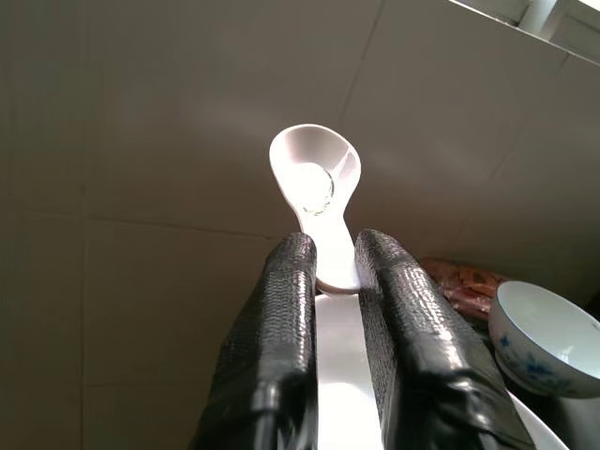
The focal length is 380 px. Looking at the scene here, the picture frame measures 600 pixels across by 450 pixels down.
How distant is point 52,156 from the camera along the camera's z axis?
289 millimetres

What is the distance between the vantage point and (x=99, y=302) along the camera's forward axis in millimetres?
391

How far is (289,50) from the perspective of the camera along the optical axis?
0.956ft

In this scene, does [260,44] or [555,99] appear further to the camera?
[555,99]

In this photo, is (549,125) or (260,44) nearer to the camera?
(260,44)

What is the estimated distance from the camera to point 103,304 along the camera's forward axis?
39.3 cm

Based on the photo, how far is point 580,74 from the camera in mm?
385

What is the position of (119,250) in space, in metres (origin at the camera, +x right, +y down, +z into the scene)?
(-0.172, 0.031, 0.358)

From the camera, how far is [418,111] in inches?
14.00

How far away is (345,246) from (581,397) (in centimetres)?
28.3

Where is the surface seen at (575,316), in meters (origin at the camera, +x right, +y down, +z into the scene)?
(0.255, 0.092, 0.350)

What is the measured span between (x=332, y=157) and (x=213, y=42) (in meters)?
0.161

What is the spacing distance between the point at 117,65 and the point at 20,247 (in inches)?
7.49

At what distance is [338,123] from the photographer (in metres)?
0.340

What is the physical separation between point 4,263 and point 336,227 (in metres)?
0.346

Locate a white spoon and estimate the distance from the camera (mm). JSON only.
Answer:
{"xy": [317, 183], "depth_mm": 160}

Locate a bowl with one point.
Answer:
[543,337]

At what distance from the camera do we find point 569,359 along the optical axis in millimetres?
319
